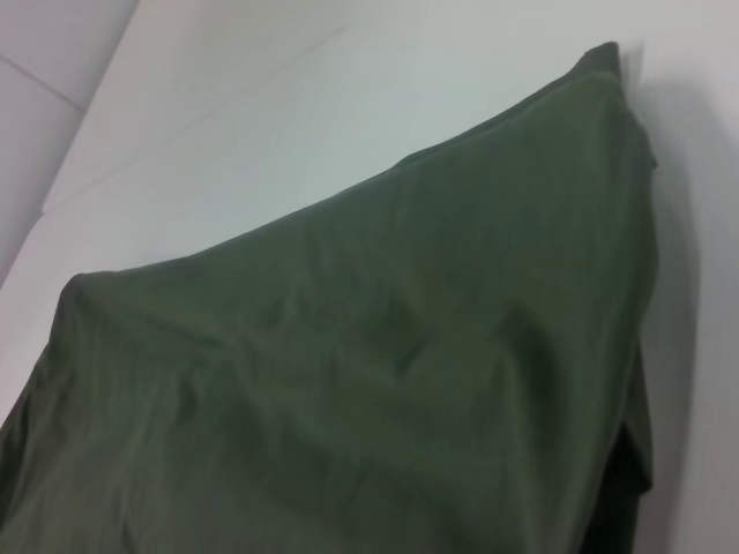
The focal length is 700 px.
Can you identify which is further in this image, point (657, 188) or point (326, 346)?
point (326, 346)

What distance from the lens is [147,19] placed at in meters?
1.045

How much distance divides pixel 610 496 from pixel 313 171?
0.306m

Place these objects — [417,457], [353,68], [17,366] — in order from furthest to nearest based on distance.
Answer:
[17,366]
[353,68]
[417,457]

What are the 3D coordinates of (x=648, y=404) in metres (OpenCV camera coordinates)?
(0.088, 0.040, 0.229)

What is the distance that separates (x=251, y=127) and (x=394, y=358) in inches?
13.55

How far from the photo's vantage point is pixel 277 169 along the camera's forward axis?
0.506 metres

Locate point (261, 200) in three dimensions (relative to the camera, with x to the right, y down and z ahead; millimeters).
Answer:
(-82, -58, 501)

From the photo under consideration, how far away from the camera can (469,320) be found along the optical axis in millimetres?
275

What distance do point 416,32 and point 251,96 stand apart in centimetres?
20.1

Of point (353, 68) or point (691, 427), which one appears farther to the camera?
point (353, 68)

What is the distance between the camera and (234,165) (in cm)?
56.3

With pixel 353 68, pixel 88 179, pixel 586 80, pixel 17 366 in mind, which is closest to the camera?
pixel 586 80

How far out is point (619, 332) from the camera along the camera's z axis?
0.234 meters

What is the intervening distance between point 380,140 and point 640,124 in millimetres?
183

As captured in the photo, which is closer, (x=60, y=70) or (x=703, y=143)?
(x=703, y=143)

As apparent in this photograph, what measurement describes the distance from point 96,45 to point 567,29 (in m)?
0.918

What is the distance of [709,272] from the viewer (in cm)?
23.6

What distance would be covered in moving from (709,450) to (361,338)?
14.9 cm

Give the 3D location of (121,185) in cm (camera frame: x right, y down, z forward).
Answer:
(-27.0, -10.1, 74.8)

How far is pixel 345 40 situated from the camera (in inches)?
20.89

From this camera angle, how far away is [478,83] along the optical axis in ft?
1.259

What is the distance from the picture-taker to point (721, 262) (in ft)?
0.772
